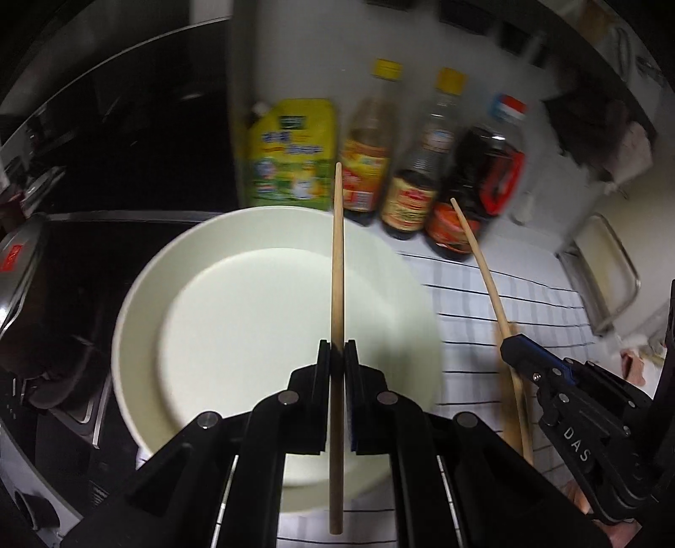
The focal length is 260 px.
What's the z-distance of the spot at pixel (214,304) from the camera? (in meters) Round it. about 0.26 meters
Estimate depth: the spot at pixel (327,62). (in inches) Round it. about 10 inches
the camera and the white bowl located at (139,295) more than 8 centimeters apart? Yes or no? yes
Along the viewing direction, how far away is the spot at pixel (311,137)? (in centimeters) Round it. about 33 centimeters
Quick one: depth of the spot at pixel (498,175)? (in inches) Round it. about 10 inches
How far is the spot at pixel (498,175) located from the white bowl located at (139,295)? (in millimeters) about 428 millimeters
